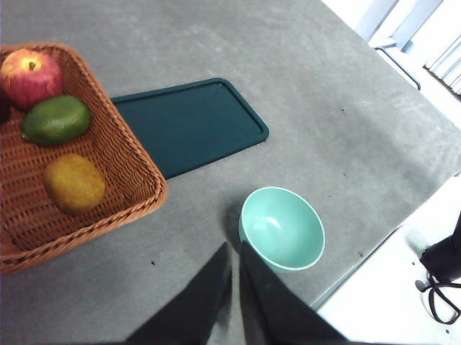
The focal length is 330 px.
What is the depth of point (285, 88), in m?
0.716
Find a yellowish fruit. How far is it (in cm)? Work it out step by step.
Location: (74, 184)
Edge pixels: (56, 158), (92, 209)
Size in the image = sqrt((92 - 56)**2 + (209 - 158)**2) = 62 px
Real size ~ 6.8 cm
Depth = focal length * real size / size in the image = 330 * 6.8 / 62 = 36.2 cm
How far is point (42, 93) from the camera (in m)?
0.405
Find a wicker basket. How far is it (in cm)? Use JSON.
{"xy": [137, 169], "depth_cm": 40.2}
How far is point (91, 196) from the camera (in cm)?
36.3
